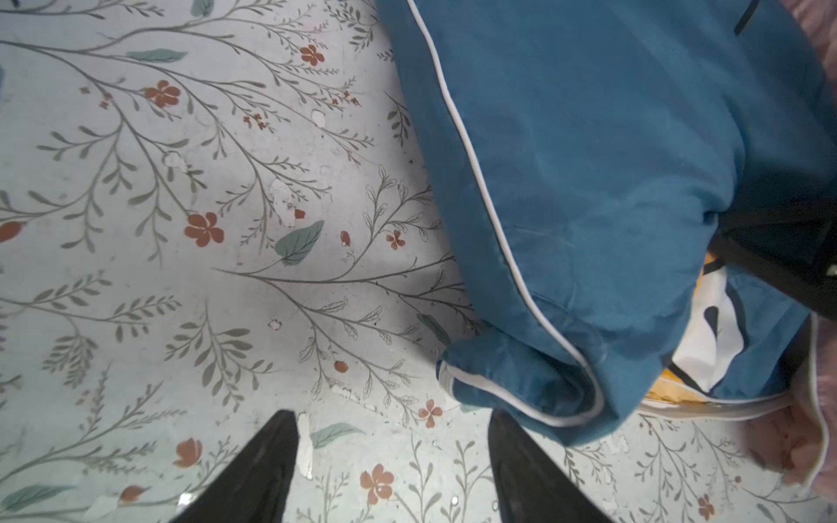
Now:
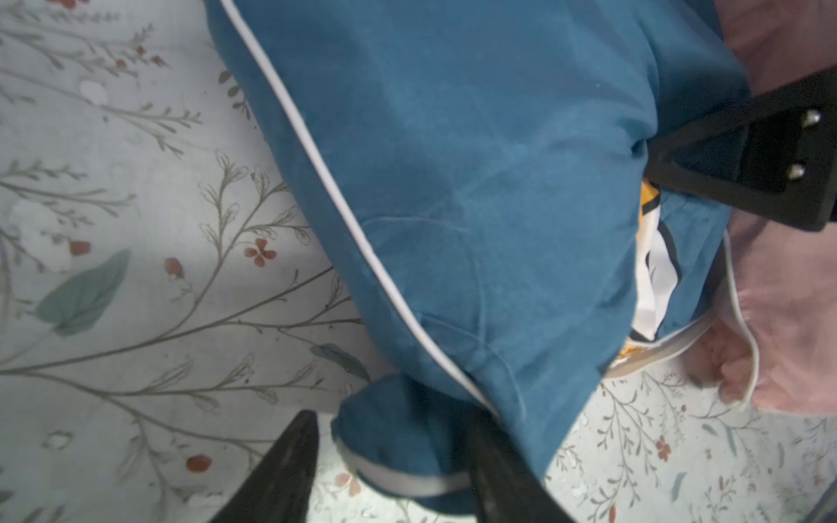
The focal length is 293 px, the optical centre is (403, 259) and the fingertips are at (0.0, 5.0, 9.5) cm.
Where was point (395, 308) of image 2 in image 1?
[516, 285]
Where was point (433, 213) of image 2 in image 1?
[553, 232]
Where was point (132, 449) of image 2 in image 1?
[308, 344]
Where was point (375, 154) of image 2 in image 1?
[521, 191]
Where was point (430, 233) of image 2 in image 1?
[548, 244]
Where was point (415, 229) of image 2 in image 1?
[538, 240]
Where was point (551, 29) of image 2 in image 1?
[651, 121]
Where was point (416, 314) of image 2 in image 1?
[529, 291]
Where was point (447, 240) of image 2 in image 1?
[559, 250]
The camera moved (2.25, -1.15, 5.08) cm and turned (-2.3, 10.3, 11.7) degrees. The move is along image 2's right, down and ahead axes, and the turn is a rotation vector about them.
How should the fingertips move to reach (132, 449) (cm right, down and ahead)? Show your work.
Match in image 1: (308, 344)
Lens distortion: small
Without the rotation = (308, 344) rotated by (2.3, -10.3, -11.7) degrees = (267, 361)
Shift in x = 267 - 132 = 135 px
Pixels from centre = 267 - 403 = -136 px
Depth = (focal length · move right - pixels from centre · move ahead) / shift = (293 · 2.25 - (-136) · 5.08) / 135 = (659.25 - (-690.88)) / 135 = 1350.13 / 135 = 10.0 cm
Right of the camera ≈ -9.3 cm
Down from the camera ≈ 6.1 cm
Offset = (right, down, depth) - fingertips = (-9.3, 6.1, 10.0) - (0.0, 5.0, 9.5) = (-9.3, 1.1, 0.5) cm
Between the fingers? no
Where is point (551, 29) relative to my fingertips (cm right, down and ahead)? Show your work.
Match in image 1: (651, 121)
Lens distortion: small
Without the rotation = (651, 121) rotated by (2.3, -10.3, -11.7) degrees = (547, 85)
Shift in y = 85 - 29 = 56 px
Pixels from centre = 85 - 259 = -174 px
Depth = (focal length · move down - pixels from centre · move ahead) / shift = (293 · (-1.15) - (-174) · 5.08) / 56 = (-336.95 - (-883.92)) / 56 = 546.97 / 56 = 9.8 cm
Right of the camera ≈ 5.0 cm
Down from the camera ≈ -7.2 cm
Offset = (right, down, depth) - fingertips = (5.0, -7.2, 9.8) - (0.0, 5.0, 9.5) = (5.0, -12.2, 0.3) cm
Between the fingers? no
